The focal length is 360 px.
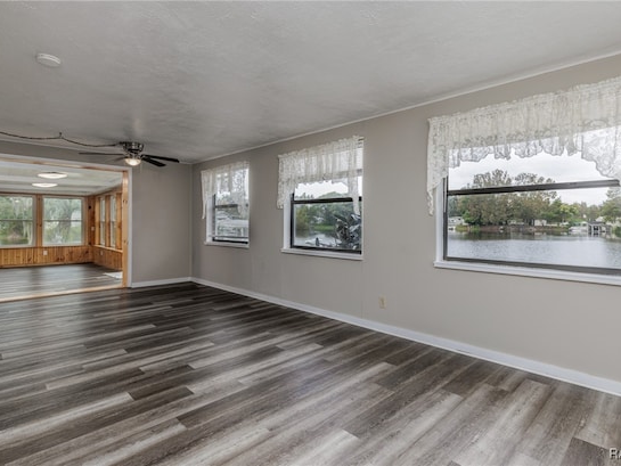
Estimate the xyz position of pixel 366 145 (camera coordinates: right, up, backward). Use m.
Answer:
(0.66, 1.03, -4.18)

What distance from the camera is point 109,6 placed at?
207cm

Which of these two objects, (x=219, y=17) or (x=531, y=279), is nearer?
(x=219, y=17)

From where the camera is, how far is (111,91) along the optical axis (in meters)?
3.36

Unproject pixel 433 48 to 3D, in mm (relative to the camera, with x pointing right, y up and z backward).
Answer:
(871, 1303, -2498)

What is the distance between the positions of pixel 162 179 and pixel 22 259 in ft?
21.6

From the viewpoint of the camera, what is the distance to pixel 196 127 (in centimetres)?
459

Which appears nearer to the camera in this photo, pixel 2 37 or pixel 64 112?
pixel 2 37

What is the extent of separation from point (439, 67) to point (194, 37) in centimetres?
184

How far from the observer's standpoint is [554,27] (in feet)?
7.28

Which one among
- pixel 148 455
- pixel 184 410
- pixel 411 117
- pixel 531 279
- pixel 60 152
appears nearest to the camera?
pixel 148 455

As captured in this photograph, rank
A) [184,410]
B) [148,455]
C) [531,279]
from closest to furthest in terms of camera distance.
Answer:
[148,455] < [184,410] < [531,279]

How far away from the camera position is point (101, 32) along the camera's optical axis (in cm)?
235

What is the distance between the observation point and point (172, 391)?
263cm

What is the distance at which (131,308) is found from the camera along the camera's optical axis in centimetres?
515

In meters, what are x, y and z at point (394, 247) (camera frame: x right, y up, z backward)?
(0.93, -0.16, -3.90)

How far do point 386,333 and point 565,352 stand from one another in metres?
1.68

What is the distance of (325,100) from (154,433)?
3.08 metres

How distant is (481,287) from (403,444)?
175 centimetres

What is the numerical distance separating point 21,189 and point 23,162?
6165mm

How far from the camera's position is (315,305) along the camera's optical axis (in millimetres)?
4825

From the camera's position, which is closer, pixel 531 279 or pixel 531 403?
pixel 531 403

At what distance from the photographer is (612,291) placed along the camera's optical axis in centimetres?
253
